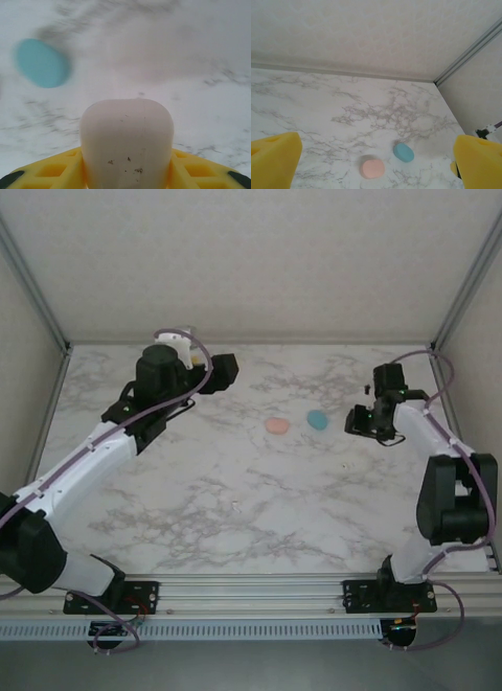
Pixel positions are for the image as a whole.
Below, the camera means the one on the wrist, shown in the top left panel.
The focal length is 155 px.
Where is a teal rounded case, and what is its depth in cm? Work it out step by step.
Pixel: (41, 63)
Edge pixels: (31, 80), (51, 47)
Size in pixels = √((51 − 31)² + (80 − 47)²) = 39 px
Physical size ≈ 4.2 cm
Depth = focal length × physical size / size in pixels = 155 × 4.2 / 39 = 16.7 cm
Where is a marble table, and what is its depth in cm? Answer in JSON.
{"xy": [196, 59], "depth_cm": 15.4}
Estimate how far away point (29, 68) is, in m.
0.161
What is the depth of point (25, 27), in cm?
18.3
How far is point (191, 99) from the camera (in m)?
0.158
